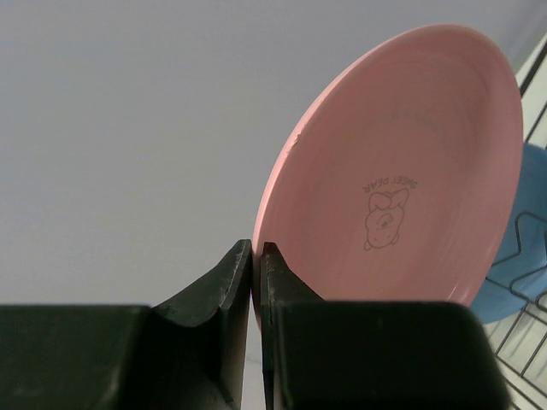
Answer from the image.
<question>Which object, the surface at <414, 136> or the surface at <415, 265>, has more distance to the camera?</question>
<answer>The surface at <415, 265></answer>
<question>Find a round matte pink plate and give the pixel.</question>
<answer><402, 171></answer>
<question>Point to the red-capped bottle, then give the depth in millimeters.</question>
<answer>Can't see any red-capped bottle</answer>
